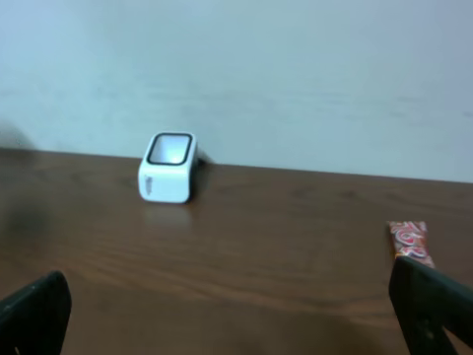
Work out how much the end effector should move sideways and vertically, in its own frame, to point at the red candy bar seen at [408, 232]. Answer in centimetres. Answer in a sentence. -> The alignment correction needed for the red candy bar seen at [408, 232] in the gripper frame is 25 cm to the right and 18 cm down.
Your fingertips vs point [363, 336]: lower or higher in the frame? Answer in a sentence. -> The fingertips are higher in the frame.
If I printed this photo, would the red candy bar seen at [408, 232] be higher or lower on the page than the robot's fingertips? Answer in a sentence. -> In the photo, the red candy bar seen at [408, 232] appears higher than the robot's fingertips.
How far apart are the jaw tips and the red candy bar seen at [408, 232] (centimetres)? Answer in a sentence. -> Right now, the red candy bar seen at [408, 232] is 42 cm from the gripper tips.
